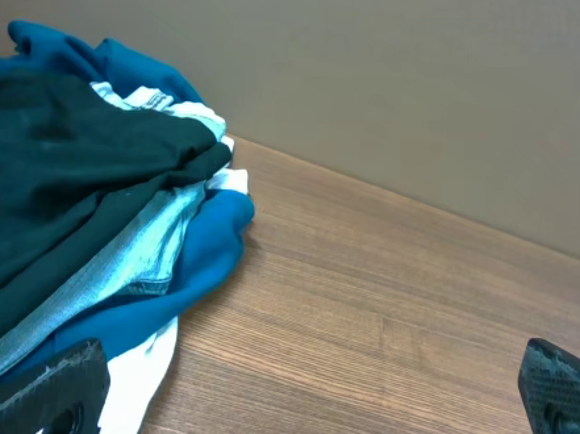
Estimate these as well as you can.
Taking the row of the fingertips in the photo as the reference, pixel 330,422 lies below it.
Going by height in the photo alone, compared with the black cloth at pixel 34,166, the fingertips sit lower.
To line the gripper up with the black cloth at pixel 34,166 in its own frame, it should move 202 millimetres to the left and 34 millimetres down.
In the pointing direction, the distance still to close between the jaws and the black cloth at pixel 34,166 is 214 millimetres.
